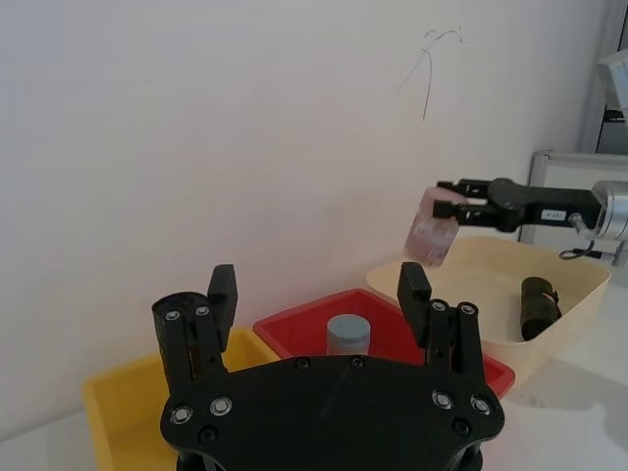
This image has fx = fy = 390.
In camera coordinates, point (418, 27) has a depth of 21.3 inches.
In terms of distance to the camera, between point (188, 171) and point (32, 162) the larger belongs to point (188, 171).
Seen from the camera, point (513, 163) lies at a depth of 30.9 inches.
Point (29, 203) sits 12.8 inches from the camera.
